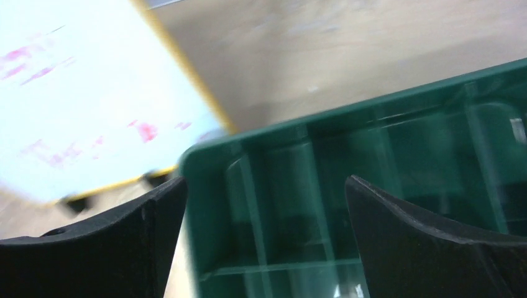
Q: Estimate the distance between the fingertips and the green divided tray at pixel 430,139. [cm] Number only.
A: 18.7
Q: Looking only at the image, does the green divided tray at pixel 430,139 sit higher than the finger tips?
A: yes
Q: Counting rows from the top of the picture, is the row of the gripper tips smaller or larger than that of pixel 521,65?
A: larger
